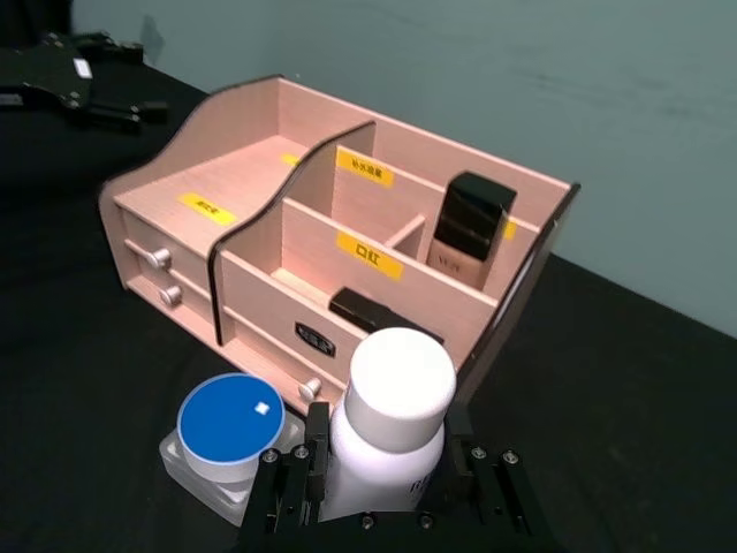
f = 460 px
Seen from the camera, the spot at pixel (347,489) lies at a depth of 15 centimetres.
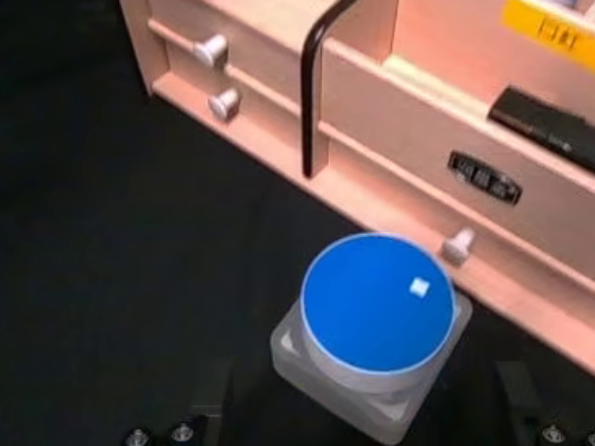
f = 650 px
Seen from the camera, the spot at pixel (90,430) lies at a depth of 26 centimetres.
